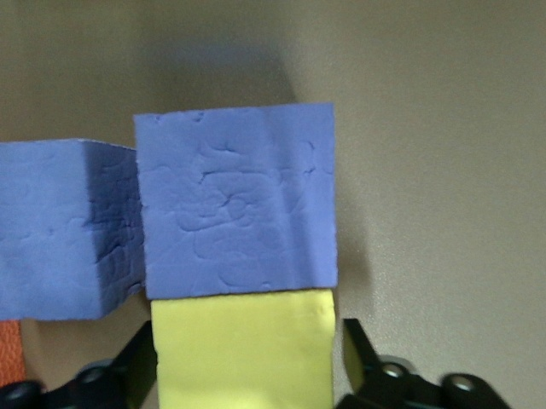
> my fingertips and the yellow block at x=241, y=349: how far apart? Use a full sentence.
From the fingertips, the distance to the yellow block at x=241, y=349 comes to 60 mm.
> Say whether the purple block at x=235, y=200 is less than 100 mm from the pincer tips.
yep
